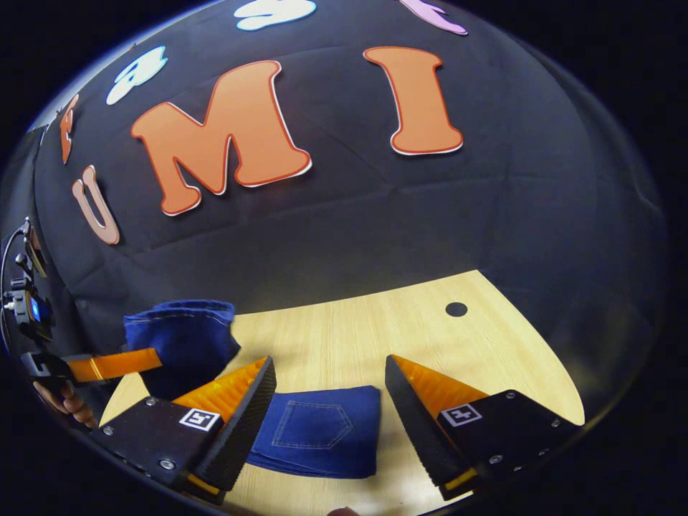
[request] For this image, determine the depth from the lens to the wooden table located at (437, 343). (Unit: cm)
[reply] 40.2
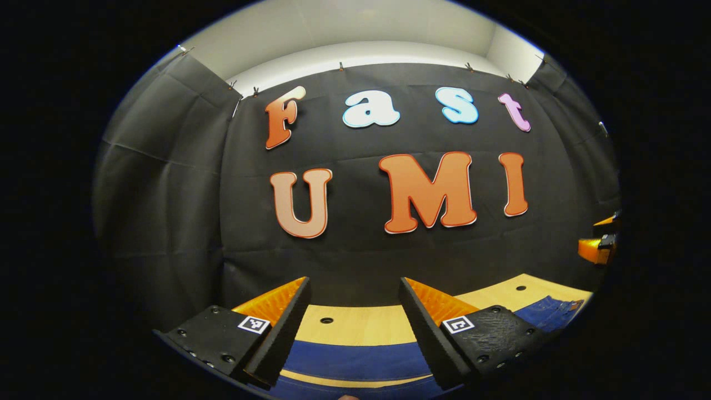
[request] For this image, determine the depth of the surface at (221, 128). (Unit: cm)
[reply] 75.4
